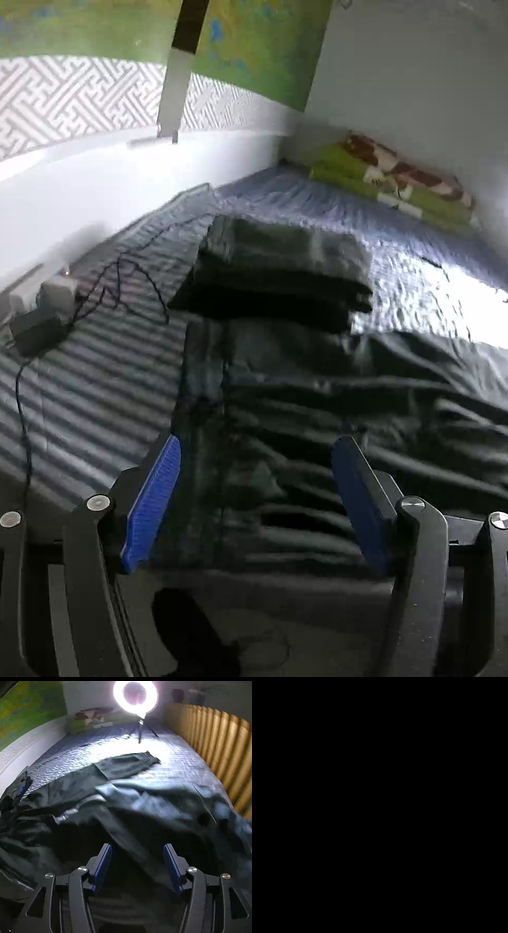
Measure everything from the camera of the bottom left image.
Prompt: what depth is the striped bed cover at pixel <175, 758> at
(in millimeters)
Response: Roughly 453 mm from the viewpoint.

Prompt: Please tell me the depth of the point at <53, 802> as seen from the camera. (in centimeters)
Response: Depth: 39.1 cm.

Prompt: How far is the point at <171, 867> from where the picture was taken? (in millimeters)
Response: The point at <171, 867> sits about 76 mm away.

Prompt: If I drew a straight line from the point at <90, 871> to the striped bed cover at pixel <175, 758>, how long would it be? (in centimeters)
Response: Looks like 51.7 cm.

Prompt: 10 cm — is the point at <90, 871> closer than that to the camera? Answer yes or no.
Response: Yes.

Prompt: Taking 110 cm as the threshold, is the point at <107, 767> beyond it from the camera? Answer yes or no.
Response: No.

